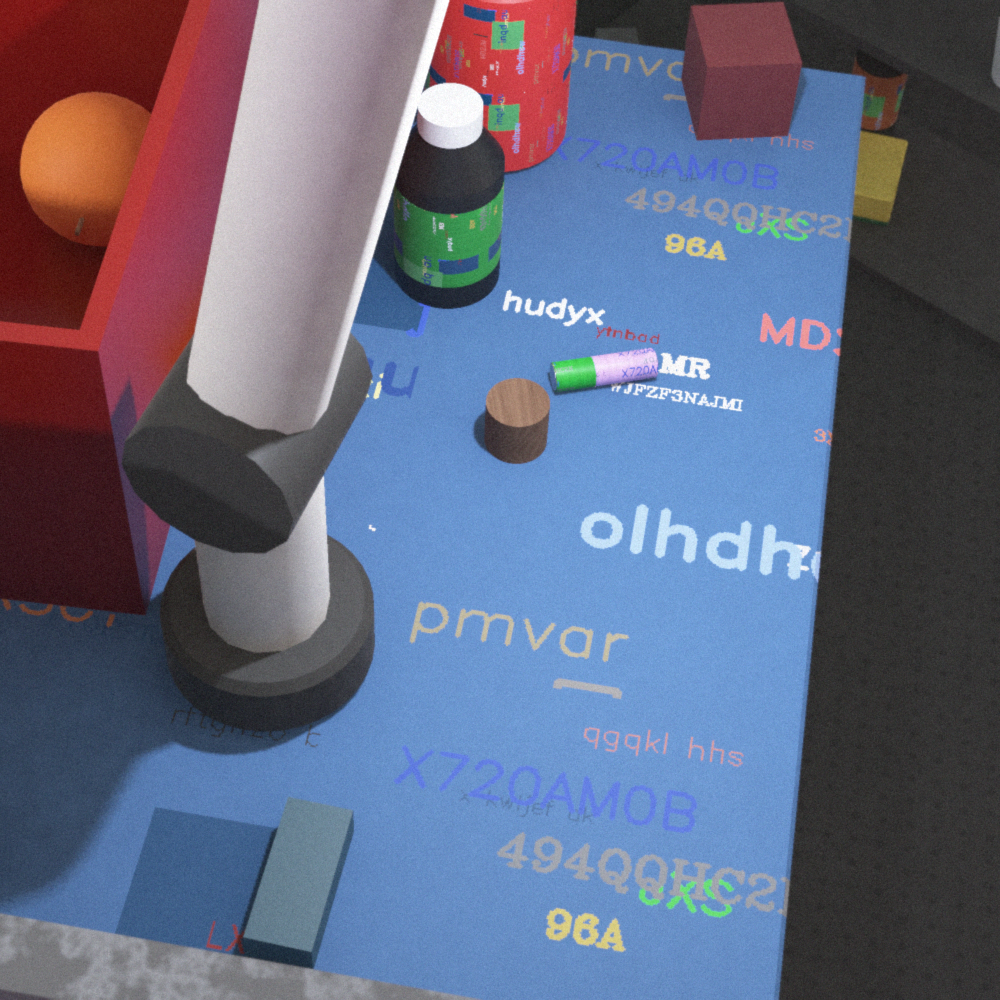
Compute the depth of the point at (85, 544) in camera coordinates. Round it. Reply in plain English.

The depth is 84 cm.

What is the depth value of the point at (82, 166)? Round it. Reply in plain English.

Roughly 95 cm.

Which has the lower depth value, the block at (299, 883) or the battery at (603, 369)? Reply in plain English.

That's the block.

